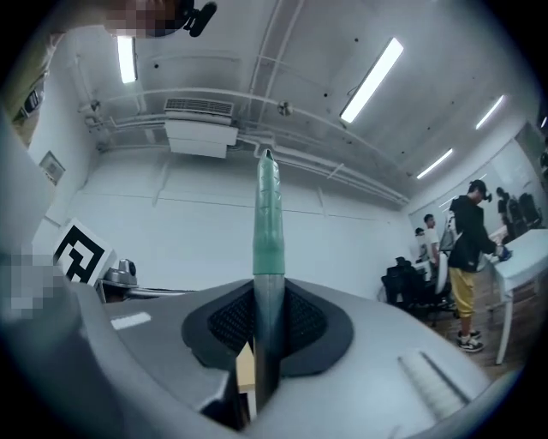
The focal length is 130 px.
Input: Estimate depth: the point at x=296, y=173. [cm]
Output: 243cm, roughly.
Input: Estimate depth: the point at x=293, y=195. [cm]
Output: 214cm, roughly.
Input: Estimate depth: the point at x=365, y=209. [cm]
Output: 269cm, roughly.
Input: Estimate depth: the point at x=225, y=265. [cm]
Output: 137cm, roughly.
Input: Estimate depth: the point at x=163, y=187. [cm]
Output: 151cm, roughly.
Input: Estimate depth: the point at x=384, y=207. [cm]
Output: 313cm, roughly.
